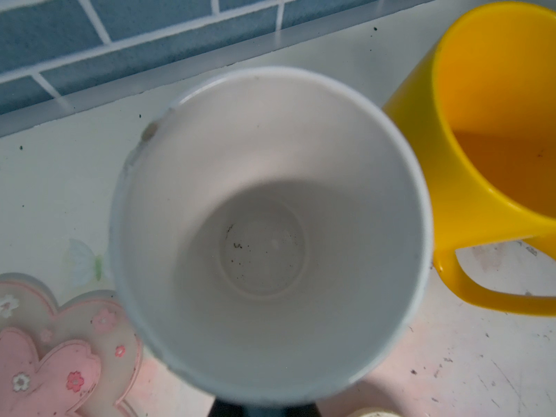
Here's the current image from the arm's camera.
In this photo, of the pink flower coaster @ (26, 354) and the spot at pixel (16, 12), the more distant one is the spot at pixel (16, 12).
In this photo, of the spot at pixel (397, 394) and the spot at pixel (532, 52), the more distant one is the spot at pixel (397, 394).
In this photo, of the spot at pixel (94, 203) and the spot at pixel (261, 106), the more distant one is the spot at pixel (94, 203).
